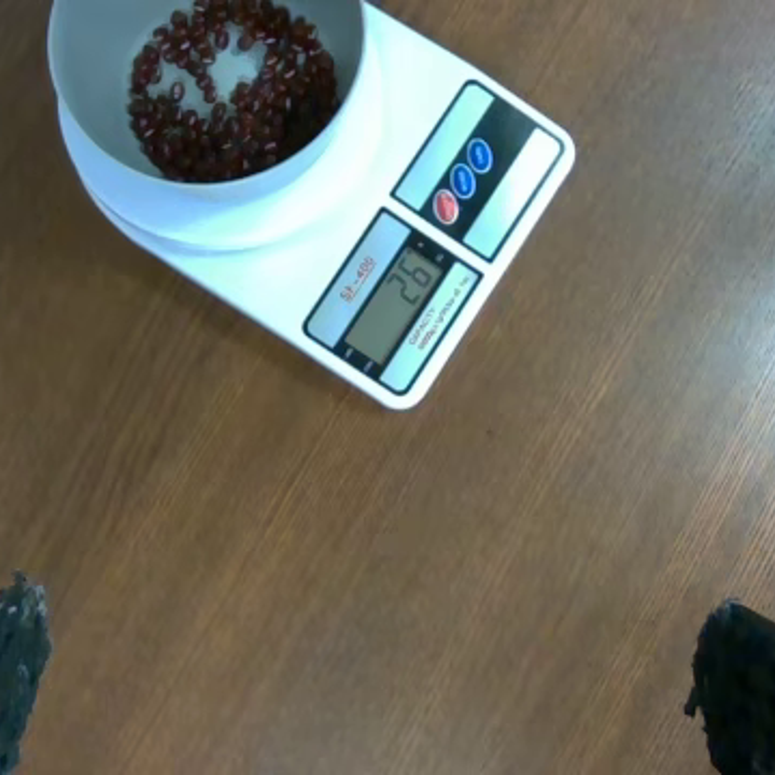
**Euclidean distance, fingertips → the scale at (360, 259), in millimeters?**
237 millimeters

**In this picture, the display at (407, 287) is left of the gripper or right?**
right

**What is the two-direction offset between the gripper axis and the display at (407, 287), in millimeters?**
right: 12 millimeters, then down: 26 millimeters

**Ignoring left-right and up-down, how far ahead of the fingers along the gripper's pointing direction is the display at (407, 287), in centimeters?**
23.3 centimeters

